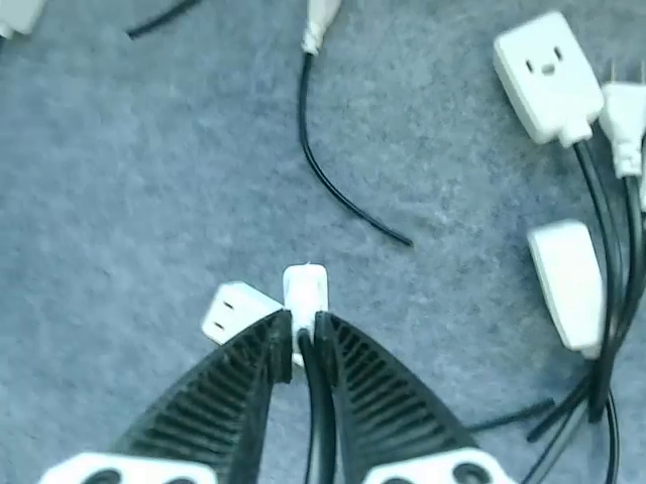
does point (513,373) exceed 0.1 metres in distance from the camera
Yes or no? yes
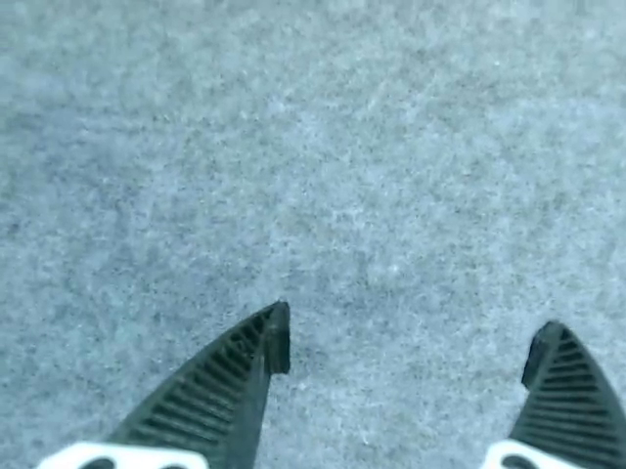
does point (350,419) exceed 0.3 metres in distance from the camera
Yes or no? no
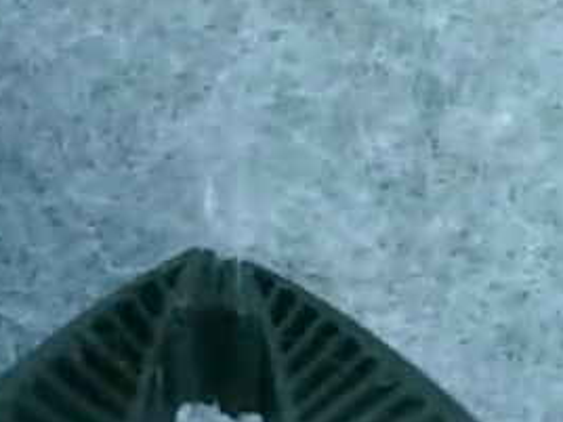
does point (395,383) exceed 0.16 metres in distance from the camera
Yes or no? no
